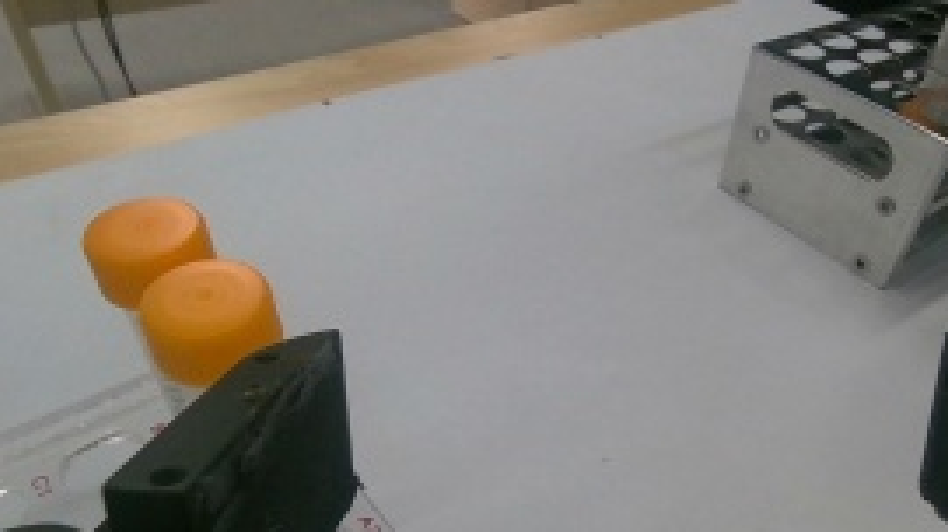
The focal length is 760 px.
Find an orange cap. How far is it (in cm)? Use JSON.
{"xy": [145, 236], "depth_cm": 13.5}
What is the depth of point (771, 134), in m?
0.351
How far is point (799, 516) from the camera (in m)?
0.248
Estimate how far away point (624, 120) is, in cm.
43.5
